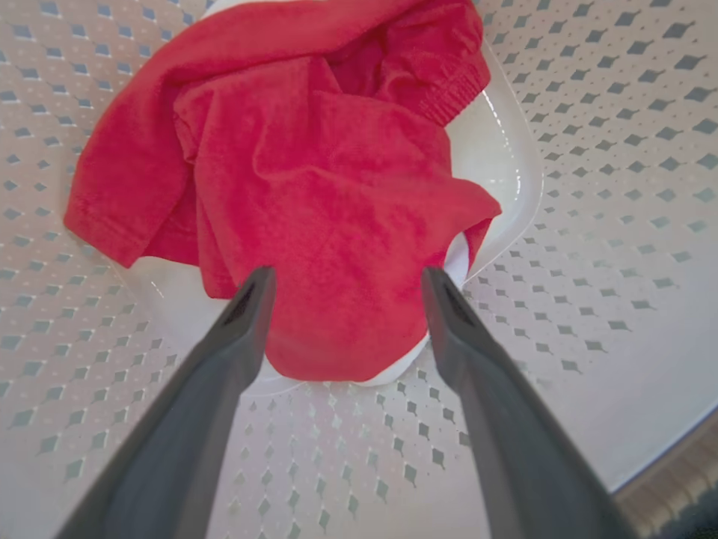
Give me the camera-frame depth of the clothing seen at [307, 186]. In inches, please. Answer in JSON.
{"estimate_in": 5.9}
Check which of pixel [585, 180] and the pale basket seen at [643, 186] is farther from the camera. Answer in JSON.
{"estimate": "pixel [585, 180]"}
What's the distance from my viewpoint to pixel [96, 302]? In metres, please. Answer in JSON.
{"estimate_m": 0.170}
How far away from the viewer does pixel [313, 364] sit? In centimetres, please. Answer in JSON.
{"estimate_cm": 16.3}
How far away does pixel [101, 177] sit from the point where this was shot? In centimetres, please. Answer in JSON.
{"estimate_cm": 15.5}
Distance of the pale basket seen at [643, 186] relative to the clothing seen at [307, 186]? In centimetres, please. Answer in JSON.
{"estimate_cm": 13.5}
